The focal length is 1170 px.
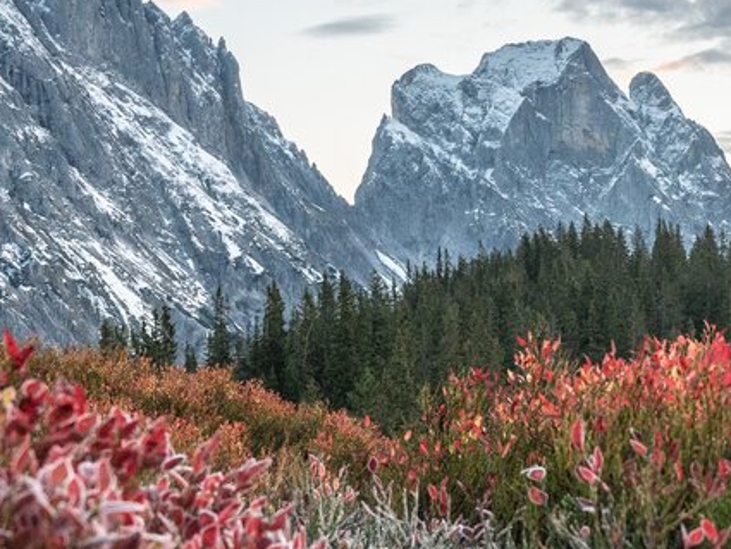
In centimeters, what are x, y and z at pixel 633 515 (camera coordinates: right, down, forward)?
(104, 93, 437)

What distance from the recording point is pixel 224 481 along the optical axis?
4.00 m

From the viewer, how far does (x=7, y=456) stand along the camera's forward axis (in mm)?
3034

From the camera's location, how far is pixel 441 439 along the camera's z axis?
23.1ft

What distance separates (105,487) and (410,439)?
446 centimetres

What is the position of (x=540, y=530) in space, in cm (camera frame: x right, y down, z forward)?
(83, 120, 536)

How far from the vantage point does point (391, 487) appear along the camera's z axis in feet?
22.1

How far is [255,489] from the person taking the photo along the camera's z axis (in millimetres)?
6682

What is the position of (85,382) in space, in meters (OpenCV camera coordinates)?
(-2.75, 1.11, 12.17)

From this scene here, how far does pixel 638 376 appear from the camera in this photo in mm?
6106

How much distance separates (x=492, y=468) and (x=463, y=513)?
0.37m

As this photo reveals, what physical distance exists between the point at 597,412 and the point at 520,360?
59.1 inches

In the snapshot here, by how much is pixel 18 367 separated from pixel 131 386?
876 centimetres

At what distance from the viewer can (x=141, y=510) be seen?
108 inches

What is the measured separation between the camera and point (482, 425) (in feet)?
21.8

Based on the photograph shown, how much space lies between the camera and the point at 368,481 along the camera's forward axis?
8575mm
